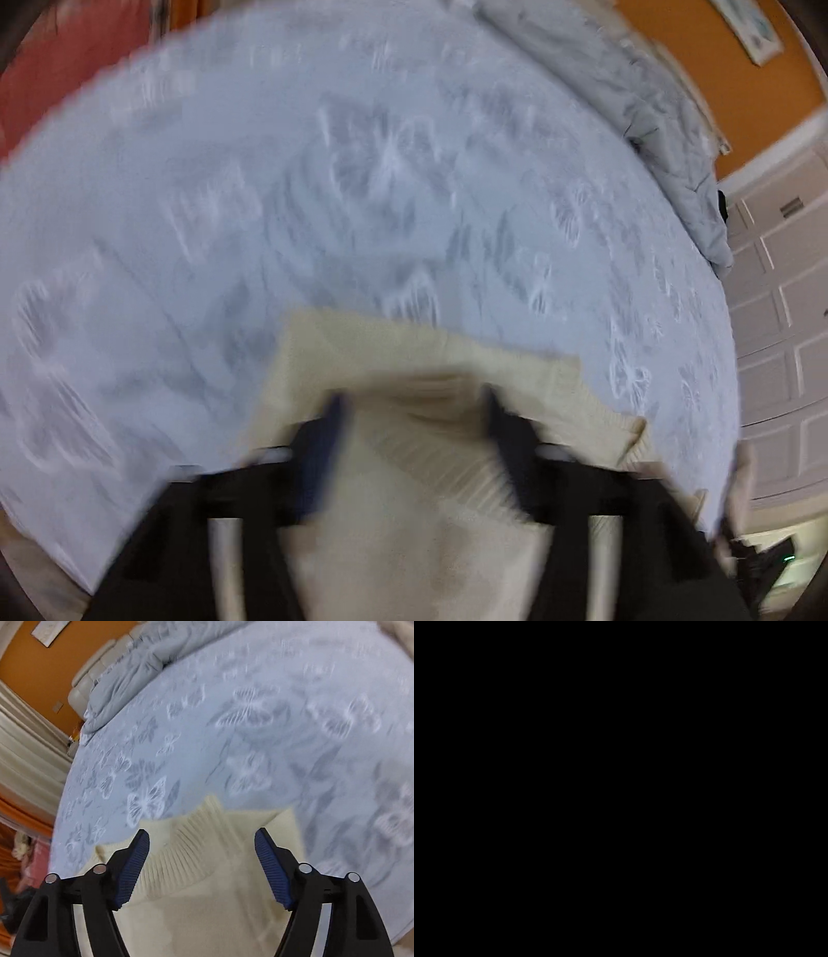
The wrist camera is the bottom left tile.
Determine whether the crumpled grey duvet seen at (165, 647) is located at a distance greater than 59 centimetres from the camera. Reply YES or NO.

YES

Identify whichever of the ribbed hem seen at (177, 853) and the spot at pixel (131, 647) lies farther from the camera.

The spot at pixel (131, 647)

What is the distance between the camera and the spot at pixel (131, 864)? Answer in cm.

Approximately 8.3 centimetres

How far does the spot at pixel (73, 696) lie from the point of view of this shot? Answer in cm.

Approximately 133.7 centimetres

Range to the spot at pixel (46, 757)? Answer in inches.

Approximately 53.6 inches

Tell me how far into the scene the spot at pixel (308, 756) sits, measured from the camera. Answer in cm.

Approximately 20.6 centimetres

